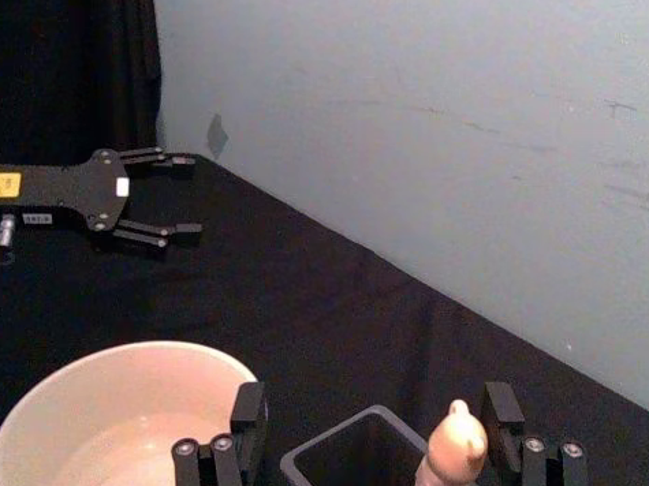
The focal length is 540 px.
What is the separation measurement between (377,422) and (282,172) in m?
0.555

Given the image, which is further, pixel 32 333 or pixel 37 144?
pixel 37 144

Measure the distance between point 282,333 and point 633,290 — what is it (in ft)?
0.937

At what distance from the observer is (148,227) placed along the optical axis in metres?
0.384

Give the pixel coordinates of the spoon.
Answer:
(452, 453)

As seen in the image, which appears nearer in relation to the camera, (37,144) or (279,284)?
(279,284)

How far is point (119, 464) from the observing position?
320 mm

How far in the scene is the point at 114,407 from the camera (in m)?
0.331

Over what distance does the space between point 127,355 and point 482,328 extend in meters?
0.307

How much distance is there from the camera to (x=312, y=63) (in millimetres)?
636

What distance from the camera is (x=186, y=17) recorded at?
85.1 centimetres

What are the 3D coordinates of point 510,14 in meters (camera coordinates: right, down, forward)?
(0.152, -0.187, 0.426)

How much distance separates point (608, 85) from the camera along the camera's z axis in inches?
14.92

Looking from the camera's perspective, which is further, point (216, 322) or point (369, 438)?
point (216, 322)

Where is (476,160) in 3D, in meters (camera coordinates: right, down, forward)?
(0.140, -0.076, 0.487)

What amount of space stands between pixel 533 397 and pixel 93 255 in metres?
0.454

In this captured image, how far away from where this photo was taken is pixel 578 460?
0.421ft

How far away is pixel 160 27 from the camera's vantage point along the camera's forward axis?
3.057 ft
